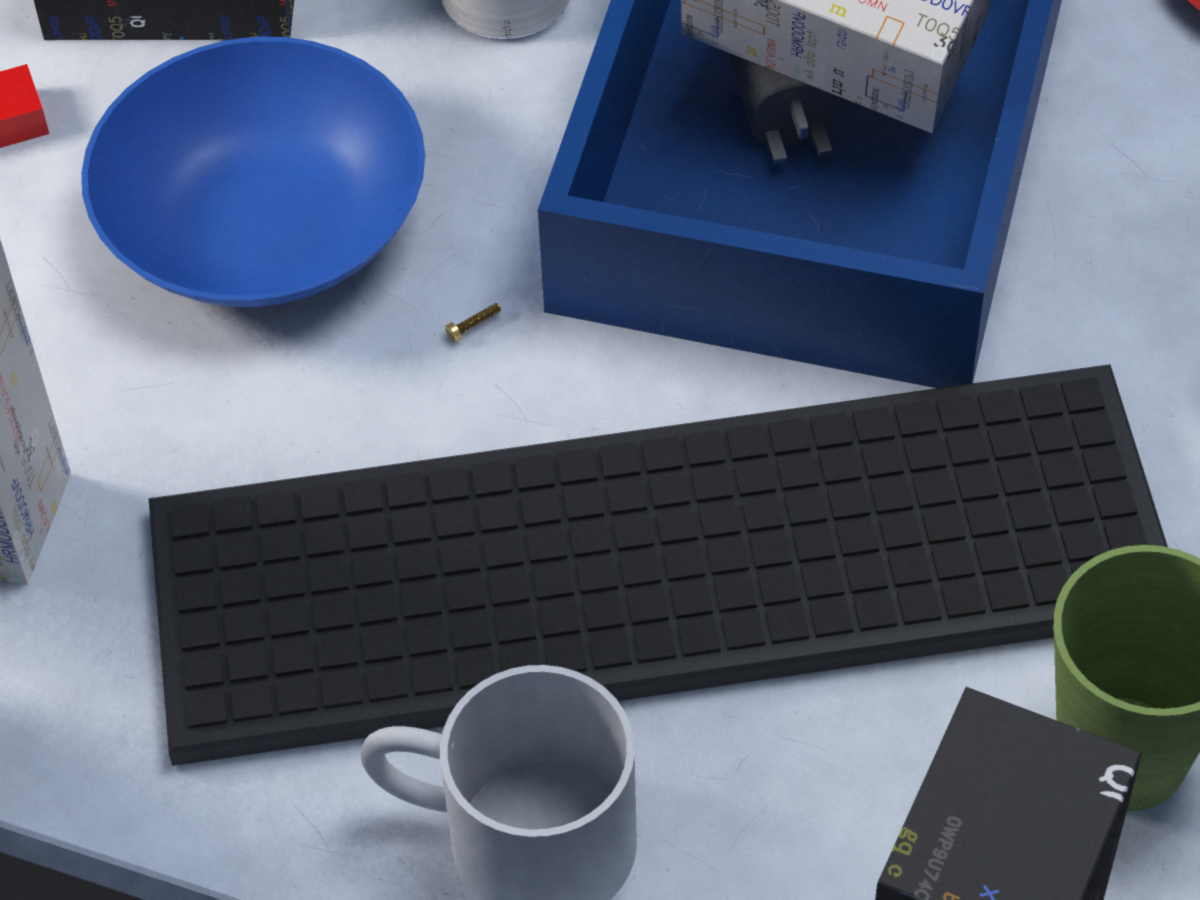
Taking 300 centimetres as the threshold, is the cup near column 1134, row 660 beyond it from the camera? Reply YES or NO.
NO.

Taking 110 centimetres as the threshold, is the bowl near column 253, row 170 beyond it from the camera? Reply YES or NO.
YES.

Taking 90 centimetres as the threshold, is the spot at pixel column 878, row 103 beyond it from the camera? Reply YES or NO.
YES.

Taking 280 centimetres as the threshold, is the mug near column 527, row 779 beyond it from the camera? Reply YES or NO.
NO.

